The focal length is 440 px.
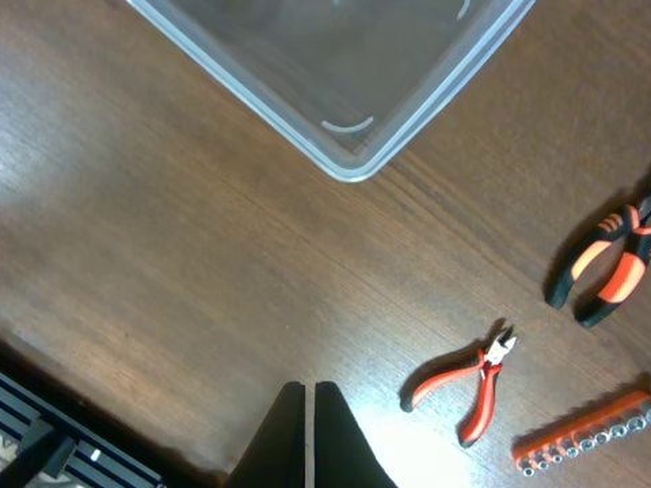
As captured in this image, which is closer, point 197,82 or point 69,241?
point 197,82

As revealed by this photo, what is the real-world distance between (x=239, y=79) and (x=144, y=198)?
4.90 inches

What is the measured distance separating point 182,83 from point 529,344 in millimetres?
350

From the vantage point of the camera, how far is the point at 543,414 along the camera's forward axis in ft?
1.247

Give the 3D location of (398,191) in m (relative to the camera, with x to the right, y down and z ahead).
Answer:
(0.056, -0.041, 0.348)

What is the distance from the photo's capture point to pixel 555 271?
35.5cm

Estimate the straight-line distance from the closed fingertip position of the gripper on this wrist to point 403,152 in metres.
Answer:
0.276

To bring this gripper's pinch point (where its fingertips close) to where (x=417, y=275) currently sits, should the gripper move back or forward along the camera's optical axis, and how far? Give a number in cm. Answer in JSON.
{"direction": "forward", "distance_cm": 26.6}

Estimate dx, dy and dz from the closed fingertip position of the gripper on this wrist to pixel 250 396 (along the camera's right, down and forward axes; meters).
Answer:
(-0.063, 0.102, 0.296)

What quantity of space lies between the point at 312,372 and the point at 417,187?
0.179 metres

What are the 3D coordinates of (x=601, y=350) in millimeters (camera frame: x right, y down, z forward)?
(224, 86, 367)

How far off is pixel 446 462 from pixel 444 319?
0.135 meters

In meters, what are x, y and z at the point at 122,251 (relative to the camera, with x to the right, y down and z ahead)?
(-0.174, 0.006, 0.368)

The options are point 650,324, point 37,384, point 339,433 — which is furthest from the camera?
point 37,384

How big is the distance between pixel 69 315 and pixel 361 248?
0.874 feet

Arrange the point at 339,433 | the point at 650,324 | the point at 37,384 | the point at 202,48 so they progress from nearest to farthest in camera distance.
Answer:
the point at 339,433 → the point at 202,48 → the point at 650,324 → the point at 37,384

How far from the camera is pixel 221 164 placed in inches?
13.76

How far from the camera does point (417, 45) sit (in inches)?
12.82

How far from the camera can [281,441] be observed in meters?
0.066

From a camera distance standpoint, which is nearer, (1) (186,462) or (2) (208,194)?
(2) (208,194)

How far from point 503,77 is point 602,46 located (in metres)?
0.070

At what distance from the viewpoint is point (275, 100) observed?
1.107 feet

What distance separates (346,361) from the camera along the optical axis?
1.243ft

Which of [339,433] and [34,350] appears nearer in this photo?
[339,433]

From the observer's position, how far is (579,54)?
323 millimetres

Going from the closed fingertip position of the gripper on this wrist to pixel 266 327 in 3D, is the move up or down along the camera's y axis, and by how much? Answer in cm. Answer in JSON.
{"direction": "down", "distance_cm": 3.7}

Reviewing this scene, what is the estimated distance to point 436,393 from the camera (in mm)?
381
